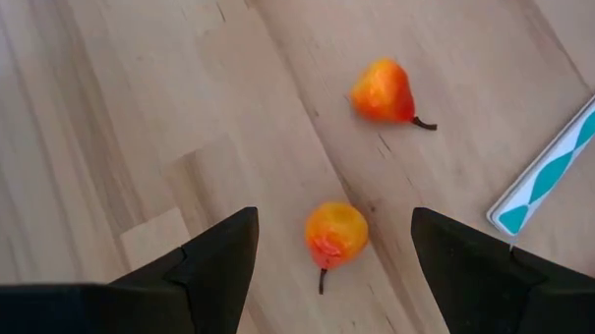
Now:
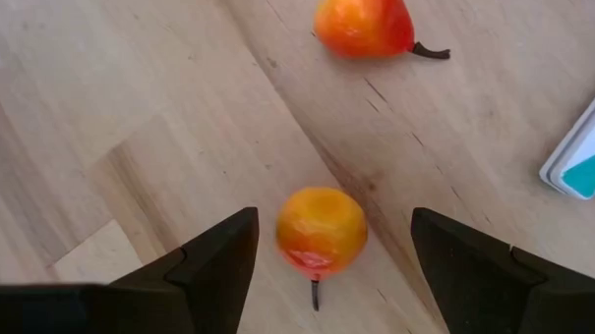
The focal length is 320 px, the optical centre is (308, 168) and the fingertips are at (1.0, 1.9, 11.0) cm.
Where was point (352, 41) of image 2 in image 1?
[374, 109]
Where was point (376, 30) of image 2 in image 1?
[391, 105]
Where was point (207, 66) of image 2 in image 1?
[269, 107]
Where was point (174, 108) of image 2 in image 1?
[239, 133]
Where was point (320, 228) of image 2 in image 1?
[337, 229]
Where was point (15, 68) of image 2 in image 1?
[124, 84]
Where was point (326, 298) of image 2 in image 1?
[329, 285]
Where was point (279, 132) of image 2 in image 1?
[314, 161]
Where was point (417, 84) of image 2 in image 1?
[413, 144]
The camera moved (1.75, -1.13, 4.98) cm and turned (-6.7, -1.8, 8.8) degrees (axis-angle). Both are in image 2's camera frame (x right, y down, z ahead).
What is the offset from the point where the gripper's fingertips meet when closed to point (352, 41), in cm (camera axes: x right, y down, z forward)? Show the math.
In image 1: (374, 109)
Lens distortion: small
Without the rotation = (374, 109) rotated by (6.7, 1.8, -8.8) degrees = (374, 58)
Parallax in x = 374 - 352 = 22 px
Pixels from centre = 374 - 308 = 66 px
Depth = (focal length × move right - pixels from centre × move ahead) / parallax = (320 × 1.75 - 66 × 4.98) / 22 = (560 - 328.68) / 22 = 231.32 / 22 = 10.5 cm
Right of the camera = (x - centre x) × depth / focal length = (352 - 308) × 10.5 / 320 = 1.4 cm
Down from the camera = (y - centre y) × depth / focal length = (41 - 168) × 10.5 / 320 = -4.2 cm
From the fingertips = (right, down, depth) - fingertips = (1.4, -4.2, 10.5) - (1.0, 1.9, 11.0) = (0.4, -6.1, -0.5) cm
Would the fingertips close on that exact spot? no
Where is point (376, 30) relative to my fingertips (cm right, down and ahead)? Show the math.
In image 1: (391, 105)
Lens distortion: small
Without the rotation = (391, 105) rotated by (6.7, 1.8, -8.8) degrees = (391, 51)
Parallax in y = 51 - 30 = 21 px
Pixels from centre = 51 - 168 = -117 px
Depth = (focal length × move down - pixels from centre × move ahead) / parallax = (320 × (-1.13) - (-117) × 4.98) / 21 = (-361.6 - (-582.66)) / 21 = 221.06 / 21 = 10.5 cm
Right of the camera = (x - centre x) × depth / focal length = (376 - 308) × 10.5 / 320 = 2.2 cm
Down from the camera = (y - centre y) × depth / focal length = (30 - 168) × 10.5 / 320 = -4.5 cm
From the fingertips = (right, down, depth) - fingertips = (2.2, -4.5, 10.5) - (1.0, 1.9, 11.0) = (1.2, -6.4, -0.5) cm
Would the fingertips close on that exact spot? no
